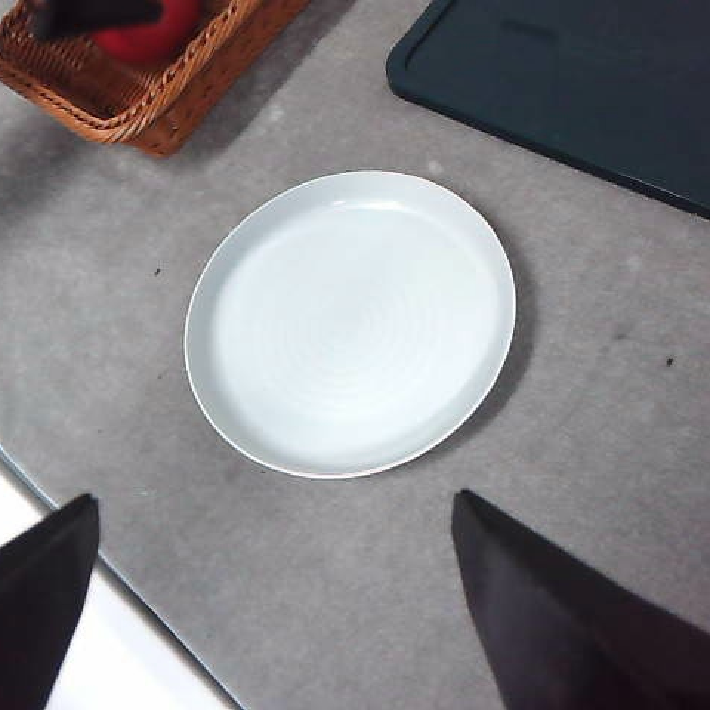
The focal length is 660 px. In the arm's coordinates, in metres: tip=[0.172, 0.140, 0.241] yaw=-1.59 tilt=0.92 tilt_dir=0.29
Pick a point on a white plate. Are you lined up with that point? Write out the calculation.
White plate: pixel (354, 309)
Going straight down, the gripper lands at: (449, 630)
Offset right in the image: about -0.031 m
Offset up in the image: about 0.169 m
Image right, in the arm's axes = (cos(yaw), sin(yaw)) = (cos(-1.59), sin(-1.59)) = (-0.019, -1.000)
Image up, in the arm's axes = (-sin(yaw), cos(yaw)) = (1.000, -0.019)
Move = offset right * image right + offset up * image up = -0.031 * (-0.019, -1.000) + 0.169 * (1.000, -0.019) = (0.170, 0.028) m
Goal = tip + move = (0.172, 0.140) + (0.170, 0.028) = (0.342, 0.168) m
Distance to move = sqrt(0.170^2 + 0.028^2) = 0.172 m
Lined up (within 0.02 m)? 0.172 >= 0.02, so no
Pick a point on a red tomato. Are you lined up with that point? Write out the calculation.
Red tomato: pixel (136, 43)
Going straight down, the gripper lands at: (449, 630)
Offset right in the image: about -0.167 m
Offset up in the image: about 0.390 m
Image right, in the arm's axes = (cos(yaw), sin(yaw)) = (cos(-1.59), sin(-1.59)) = (-0.019, -1.000)
Image up, in the arm's axes = (-sin(yaw), cos(yaw)) = (1.000, -0.019)
Move = offset right * image right + offset up * image up = -0.167 * (-0.019, -1.000) + 0.390 * (1.000, -0.019) = (0.393, 0.160) m
Goal = tip + move = (0.172, 0.140) + (0.393, 0.160) = (0.565, 0.300) m
Distance to move = sqrt(0.393^2 + 0.160^2) = 0.424 m
Lined up (within 0.02 m)? 0.424 >= 0.02, so no
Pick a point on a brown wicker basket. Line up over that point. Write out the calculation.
Brown wicker basket: pixel (182, 95)
Going straight down, the gripper lands at: (449, 630)
Offset right in the image: about -0.127 m
Offset up in the image: about 0.328 m
Image right, in the arm's axes = (cos(yaw), sin(yaw)) = (cos(-1.59), sin(-1.59)) = (-0.019, -1.000)
Image up, in the arm's axes = (-sin(yaw), cos(yaw)) = (1.000, -0.019)
Move = offset right * image right + offset up * image up = -0.127 * (-0.019, -1.000) + 0.328 * (1.000, -0.019) = (0.330, 0.121) m
Goal = tip + move = (0.172, 0.140) + (0.330, 0.121) = (0.502, 0.261) m
Distance to move = sqrt(0.330^2 + 0.121^2) = 0.351 m
Lined up to begin with (within 0.02 m)? 0.351 >= 0.02, so no
